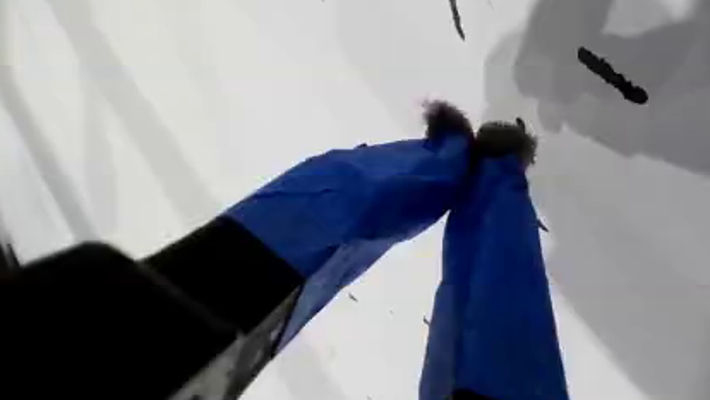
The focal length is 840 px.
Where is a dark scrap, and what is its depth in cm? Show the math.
Position in the image: (613, 76)
Edges: (578, 49), (646, 104)
Span in pixels = √((646 - 578)² + (104 - 49)²) = 87 px
Physical span ≈ 1.9 cm
Distance = focal length × physical span / span in pixels = 840 × 1.9 / 87 = 18.3 cm
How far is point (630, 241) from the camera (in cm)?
18.0
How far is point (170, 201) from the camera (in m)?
0.365
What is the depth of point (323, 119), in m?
0.254
